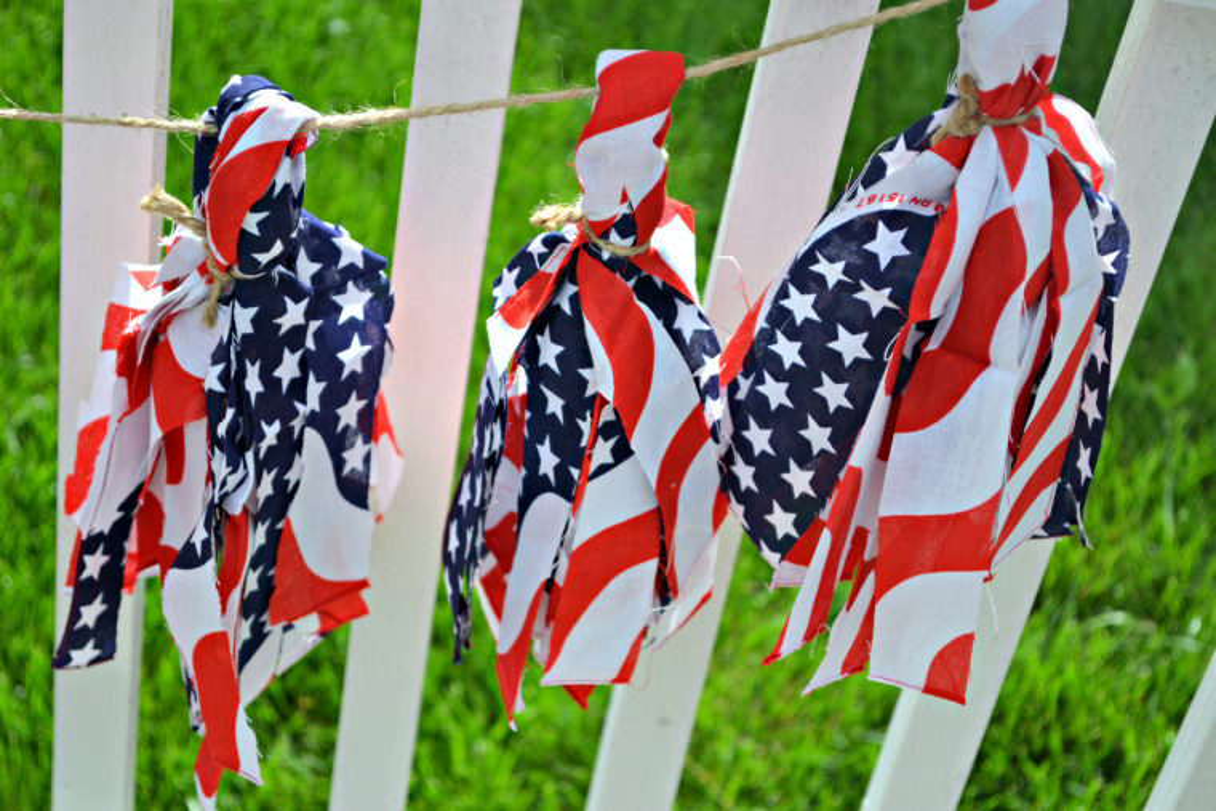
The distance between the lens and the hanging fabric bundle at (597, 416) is 0.746 meters.
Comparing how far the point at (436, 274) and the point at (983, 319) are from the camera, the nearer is the point at (983, 319).
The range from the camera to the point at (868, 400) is 0.733 meters.
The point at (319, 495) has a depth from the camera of 0.794 meters.
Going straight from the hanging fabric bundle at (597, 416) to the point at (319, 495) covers 0.130 meters.
